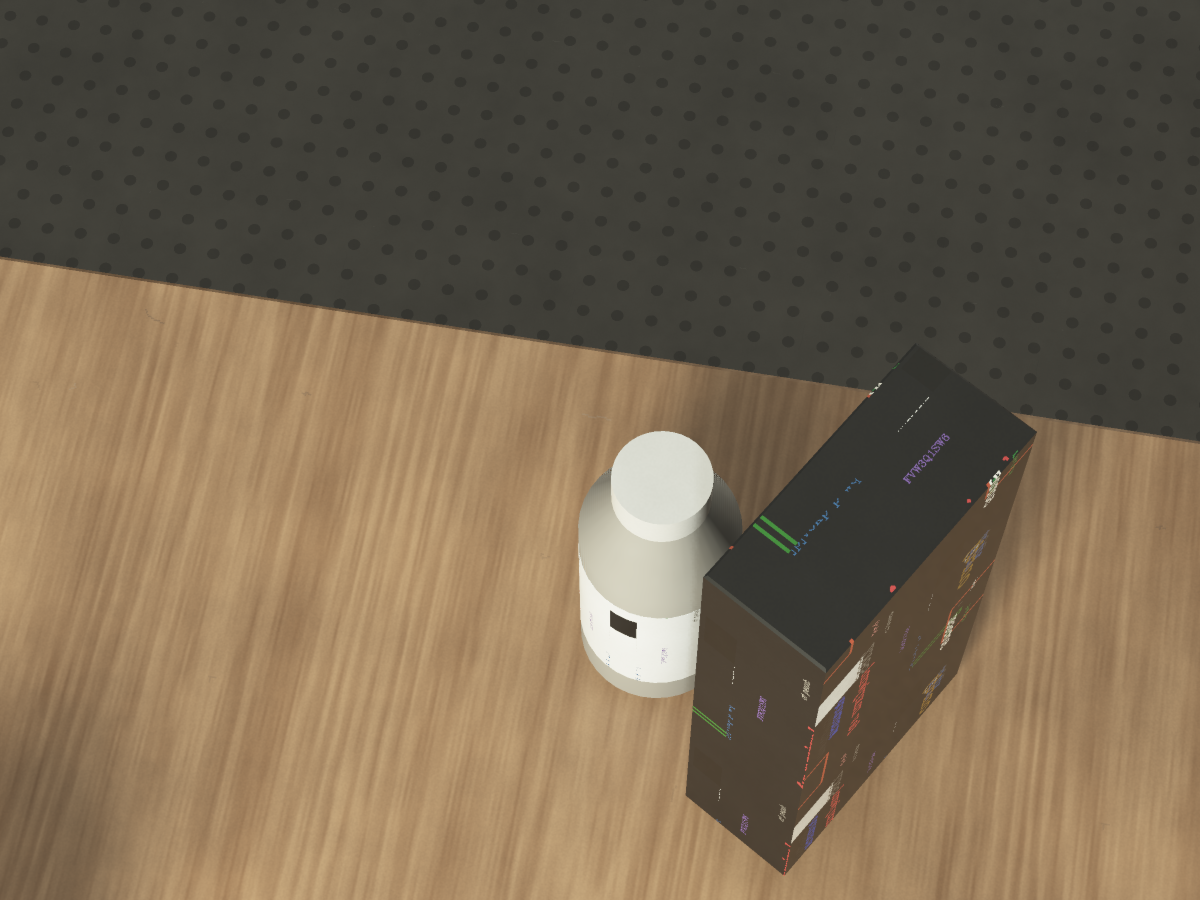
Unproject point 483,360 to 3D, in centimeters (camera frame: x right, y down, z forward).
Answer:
(-4.0, -3.1, 96.4)

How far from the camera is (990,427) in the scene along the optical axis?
0.742 meters

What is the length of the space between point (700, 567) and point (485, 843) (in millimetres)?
129

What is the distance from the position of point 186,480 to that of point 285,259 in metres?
1.022

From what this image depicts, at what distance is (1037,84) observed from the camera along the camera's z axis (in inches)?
79.19

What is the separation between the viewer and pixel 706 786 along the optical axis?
87.2cm

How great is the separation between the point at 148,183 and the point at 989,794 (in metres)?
1.210

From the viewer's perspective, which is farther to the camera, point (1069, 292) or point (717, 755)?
point (1069, 292)

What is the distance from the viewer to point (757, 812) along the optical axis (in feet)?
2.799

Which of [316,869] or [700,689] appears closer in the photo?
[700,689]

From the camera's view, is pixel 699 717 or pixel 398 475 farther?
pixel 398 475

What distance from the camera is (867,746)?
85.4cm

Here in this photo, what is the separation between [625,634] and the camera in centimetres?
86.5

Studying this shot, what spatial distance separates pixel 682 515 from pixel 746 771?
0.272ft

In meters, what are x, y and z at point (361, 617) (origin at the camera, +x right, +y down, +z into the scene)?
(-0.079, 0.056, 0.924)

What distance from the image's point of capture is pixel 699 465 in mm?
813

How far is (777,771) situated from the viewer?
807 mm
